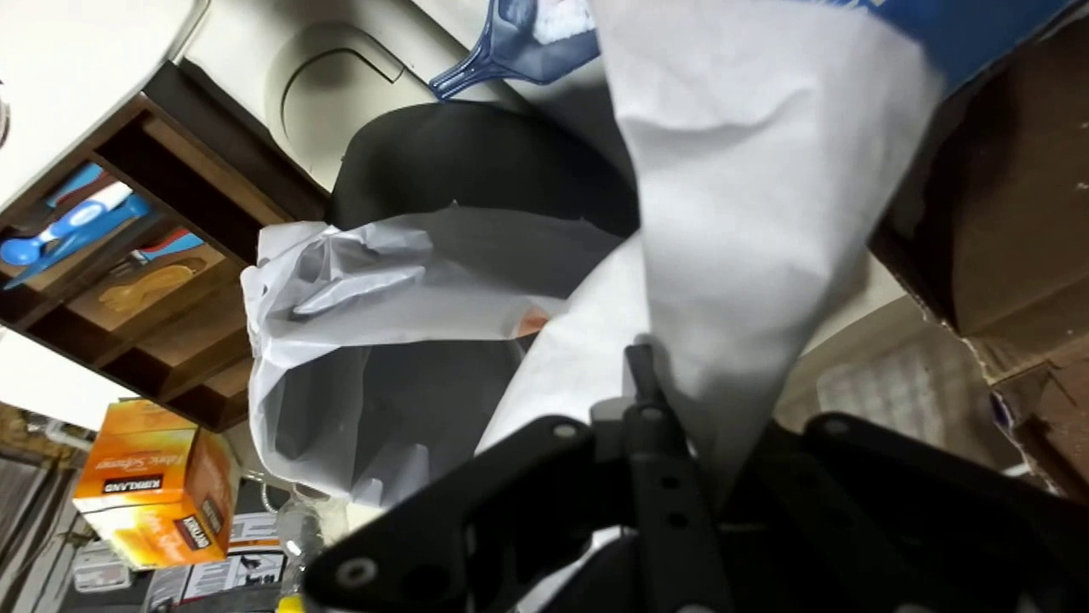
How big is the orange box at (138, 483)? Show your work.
Physical size ≈ 17.6 cm
Edges: (87, 461), (231, 523)
Apparent size = sqrt((231 - 87)^2 + (523 - 461)^2) = 157 px
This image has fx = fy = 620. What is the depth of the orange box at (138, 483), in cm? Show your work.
Depth = focal length * physical size / apparent size = 620 * 17.6 / 157 = 69.5 cm
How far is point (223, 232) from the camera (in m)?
0.519
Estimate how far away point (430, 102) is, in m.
0.484
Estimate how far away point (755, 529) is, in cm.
9.8
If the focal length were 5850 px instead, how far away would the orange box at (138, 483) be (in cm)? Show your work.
Depth = focal length * physical size / apparent size = 5850 * 17.6 / 157 = 655.8 cm
